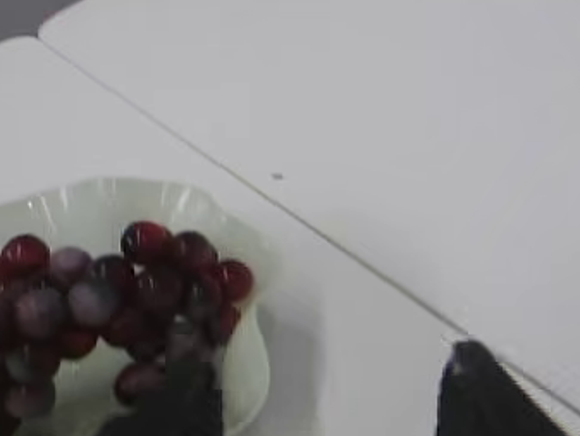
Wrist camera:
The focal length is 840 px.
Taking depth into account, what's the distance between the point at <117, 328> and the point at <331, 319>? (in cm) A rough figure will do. 10 cm.
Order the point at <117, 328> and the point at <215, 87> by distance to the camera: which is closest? The point at <117, 328>.
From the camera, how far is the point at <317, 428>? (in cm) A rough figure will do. 35 cm.
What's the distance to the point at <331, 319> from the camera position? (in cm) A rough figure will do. 39 cm.
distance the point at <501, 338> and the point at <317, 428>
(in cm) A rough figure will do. 9 cm.
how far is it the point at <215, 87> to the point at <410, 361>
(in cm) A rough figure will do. 28 cm.
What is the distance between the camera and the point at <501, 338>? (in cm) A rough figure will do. 35 cm.
